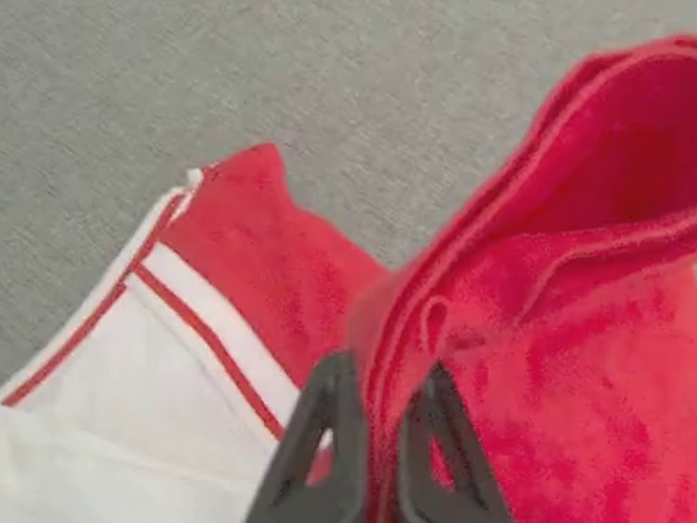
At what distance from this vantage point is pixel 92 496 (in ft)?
0.68

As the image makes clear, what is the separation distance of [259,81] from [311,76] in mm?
19

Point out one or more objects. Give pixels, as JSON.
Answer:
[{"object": "garment", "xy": [625, 403]}]

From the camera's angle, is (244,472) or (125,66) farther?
(125,66)

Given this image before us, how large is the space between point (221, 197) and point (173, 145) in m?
0.03

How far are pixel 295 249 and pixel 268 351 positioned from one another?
0.115 ft

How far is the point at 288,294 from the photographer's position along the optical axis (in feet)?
0.84

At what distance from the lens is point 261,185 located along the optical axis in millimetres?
276

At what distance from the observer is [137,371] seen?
0.24 meters

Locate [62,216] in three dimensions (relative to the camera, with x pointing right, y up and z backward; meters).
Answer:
(-0.092, 0.014, -0.278)

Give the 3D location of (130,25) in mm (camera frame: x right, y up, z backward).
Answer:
(-81, 88, -322)

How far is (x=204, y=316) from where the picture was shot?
0.826 ft

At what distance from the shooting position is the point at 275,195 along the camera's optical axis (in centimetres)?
27.5

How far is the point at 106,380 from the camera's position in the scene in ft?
0.80

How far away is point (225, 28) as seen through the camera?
32.2cm

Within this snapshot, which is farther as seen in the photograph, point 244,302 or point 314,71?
point 314,71

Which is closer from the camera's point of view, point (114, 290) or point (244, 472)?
point (244, 472)

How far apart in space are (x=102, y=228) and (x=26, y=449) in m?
0.09
